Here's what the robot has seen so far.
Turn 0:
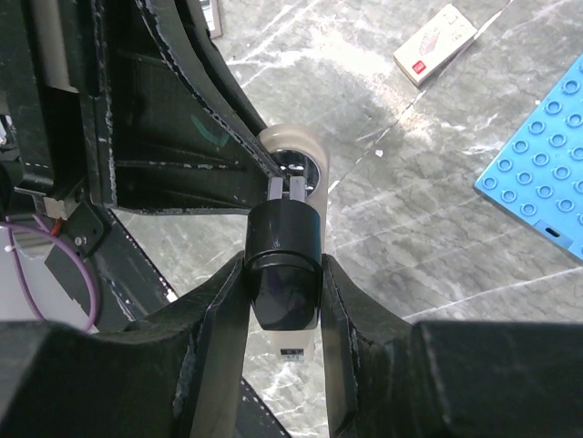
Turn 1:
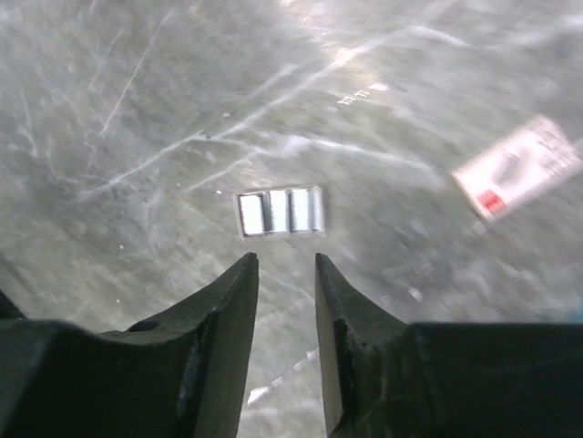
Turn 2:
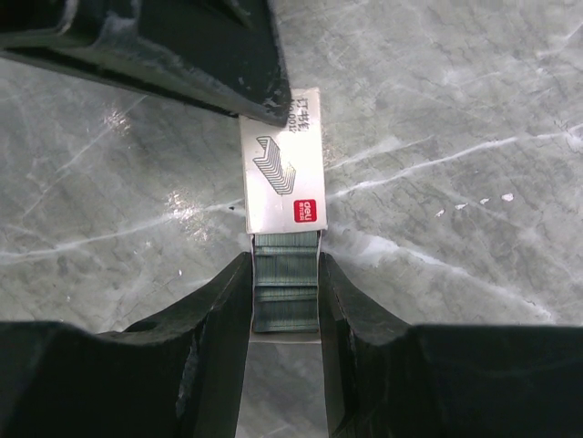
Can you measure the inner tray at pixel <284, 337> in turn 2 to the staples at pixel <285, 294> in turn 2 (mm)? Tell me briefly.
It's about 19 millimetres.
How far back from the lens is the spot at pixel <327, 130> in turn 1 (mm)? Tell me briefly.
Close to 216 millimetres.
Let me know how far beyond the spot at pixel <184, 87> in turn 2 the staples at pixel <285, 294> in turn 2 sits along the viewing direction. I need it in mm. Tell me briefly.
About 62 millimetres.
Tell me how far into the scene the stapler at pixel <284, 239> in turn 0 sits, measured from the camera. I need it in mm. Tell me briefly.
117 millimetres, roughly.
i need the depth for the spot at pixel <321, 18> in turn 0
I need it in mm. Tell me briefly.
Around 316 millimetres.
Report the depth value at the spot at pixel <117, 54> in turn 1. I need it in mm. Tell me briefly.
Maybe 233 millimetres.
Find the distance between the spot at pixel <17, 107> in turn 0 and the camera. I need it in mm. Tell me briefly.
108 millimetres.
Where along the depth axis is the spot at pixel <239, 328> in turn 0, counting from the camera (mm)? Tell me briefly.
I'd estimate 111 millimetres.
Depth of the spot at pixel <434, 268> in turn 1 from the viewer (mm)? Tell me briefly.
The spot at pixel <434, 268> in turn 1 sits about 221 millimetres away.
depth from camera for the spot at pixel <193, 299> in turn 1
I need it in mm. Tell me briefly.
It's about 95 millimetres away.
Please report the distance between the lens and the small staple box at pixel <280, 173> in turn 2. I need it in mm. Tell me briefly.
Roughly 136 millimetres from the viewpoint.
